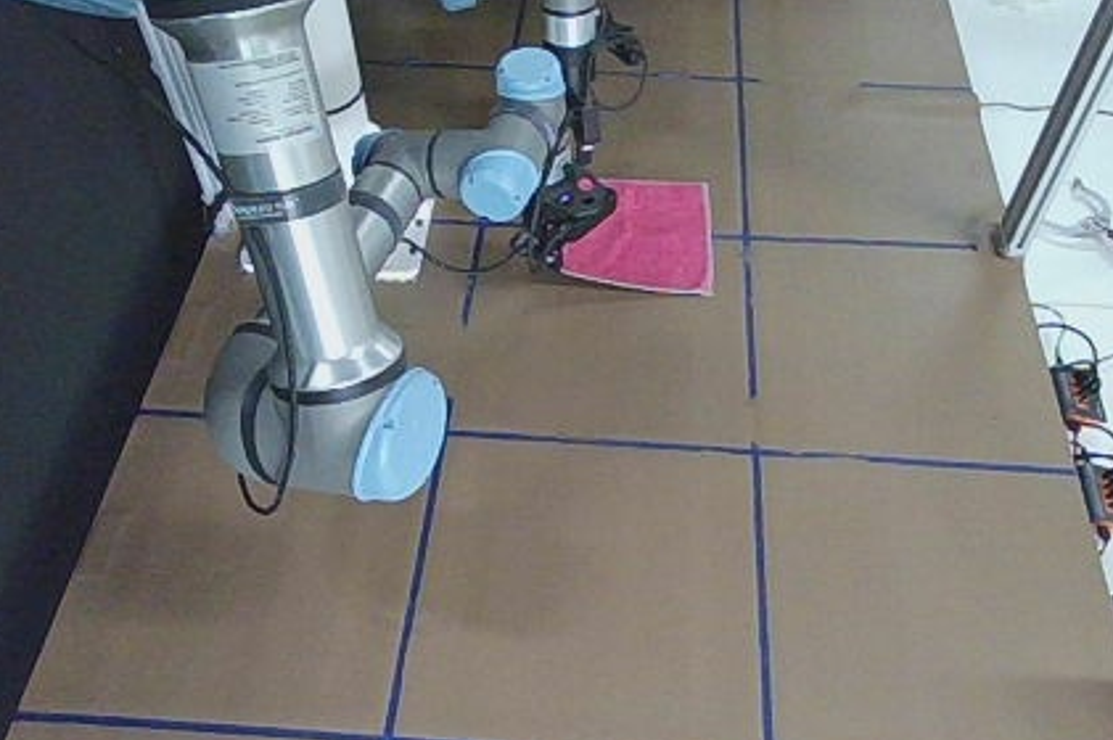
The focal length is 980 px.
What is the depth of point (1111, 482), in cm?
128.4
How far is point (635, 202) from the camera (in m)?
1.501
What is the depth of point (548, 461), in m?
1.224
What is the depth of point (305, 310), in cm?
75.9
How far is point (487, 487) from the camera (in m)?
1.199
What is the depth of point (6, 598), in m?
1.168
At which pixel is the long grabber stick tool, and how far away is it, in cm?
(1103, 220), 162.1 cm
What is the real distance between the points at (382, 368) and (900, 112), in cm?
121.1
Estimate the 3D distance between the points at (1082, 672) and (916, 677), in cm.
18.2
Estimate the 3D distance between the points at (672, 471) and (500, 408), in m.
0.240
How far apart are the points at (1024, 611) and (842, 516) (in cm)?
22.6
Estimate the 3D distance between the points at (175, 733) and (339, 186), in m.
0.621
